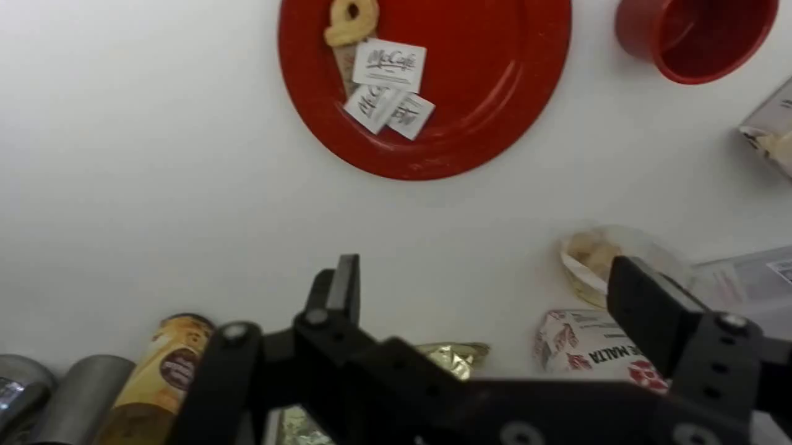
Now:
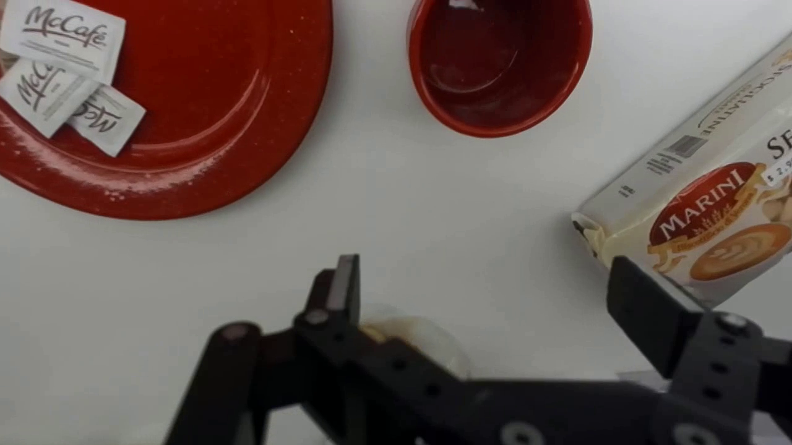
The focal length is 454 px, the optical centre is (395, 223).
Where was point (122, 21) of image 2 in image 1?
[424, 49]
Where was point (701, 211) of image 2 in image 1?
out of view
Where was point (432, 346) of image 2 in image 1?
[629, 245]
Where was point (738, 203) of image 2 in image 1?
out of view
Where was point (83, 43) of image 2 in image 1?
[402, 68]
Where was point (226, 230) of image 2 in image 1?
[479, 180]
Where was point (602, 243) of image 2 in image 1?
[775, 144]
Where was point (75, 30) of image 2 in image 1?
[397, 61]
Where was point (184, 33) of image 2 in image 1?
[462, 48]
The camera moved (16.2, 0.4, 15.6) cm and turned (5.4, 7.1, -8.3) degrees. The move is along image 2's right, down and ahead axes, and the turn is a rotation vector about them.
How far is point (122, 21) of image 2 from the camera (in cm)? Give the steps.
Same point in image 1: (424, 49)
Lens distortion: small
With the camera's turn undone = (424, 49) rotated by (-5.4, -7.1, 8.3) degrees = (389, 99)
Disparity in x = 389 − 122 = 267 px
Pixels from centre = 389 − 395 = -6 px
Depth = (focal length × move right − pixels from centre × move ahead) / disparity = (454 × 16.2 − (-6) × 15.6) / 267 = (7354.8 − (-93.6)) / 267 = 7448.4 / 267 = 27.9 cm
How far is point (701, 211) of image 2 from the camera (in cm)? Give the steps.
Same point in image 1: out of view, so can't triangulate
Estimated depth ≈ 29.2 cm
